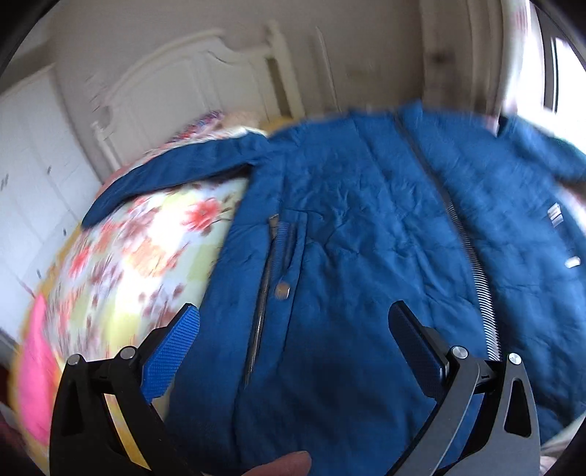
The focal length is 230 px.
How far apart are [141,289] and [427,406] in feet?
1.076

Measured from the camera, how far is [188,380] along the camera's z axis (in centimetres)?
15.1

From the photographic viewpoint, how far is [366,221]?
225 millimetres

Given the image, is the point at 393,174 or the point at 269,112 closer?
the point at 393,174

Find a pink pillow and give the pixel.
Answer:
(33,366)

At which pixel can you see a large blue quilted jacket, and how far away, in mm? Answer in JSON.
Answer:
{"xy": [366, 227], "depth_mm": 219}

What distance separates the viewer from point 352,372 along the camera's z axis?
0.135 meters

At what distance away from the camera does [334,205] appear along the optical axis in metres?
0.253

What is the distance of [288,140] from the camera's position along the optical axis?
386 mm

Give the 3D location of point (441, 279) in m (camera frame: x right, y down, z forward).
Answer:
(0.123, 0.031, 0.160)

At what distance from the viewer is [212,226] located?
31.8 centimetres

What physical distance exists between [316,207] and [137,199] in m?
0.341

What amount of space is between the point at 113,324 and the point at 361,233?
1.030 feet

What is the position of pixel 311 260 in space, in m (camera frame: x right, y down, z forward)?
(0.015, 0.017, 0.213)

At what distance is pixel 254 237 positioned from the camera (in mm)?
252

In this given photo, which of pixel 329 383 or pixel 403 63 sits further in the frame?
pixel 403 63

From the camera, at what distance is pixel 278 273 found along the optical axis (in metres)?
0.215

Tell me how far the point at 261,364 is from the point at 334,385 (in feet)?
0.195

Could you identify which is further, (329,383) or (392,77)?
(392,77)

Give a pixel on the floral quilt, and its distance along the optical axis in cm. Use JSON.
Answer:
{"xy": [146, 249], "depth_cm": 27.9}
